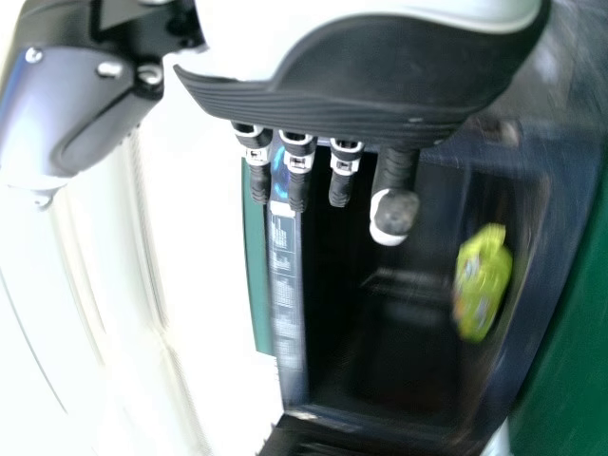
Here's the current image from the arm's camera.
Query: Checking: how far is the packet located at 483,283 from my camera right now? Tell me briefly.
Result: Somewhere near 25.2 centimeters.
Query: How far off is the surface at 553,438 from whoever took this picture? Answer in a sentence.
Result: The surface at 553,438 sits about 17.1 centimeters away.
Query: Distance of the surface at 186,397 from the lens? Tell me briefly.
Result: 87.9 centimeters from the camera.
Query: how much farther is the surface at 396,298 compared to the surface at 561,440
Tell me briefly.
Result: About 32.6 centimeters.
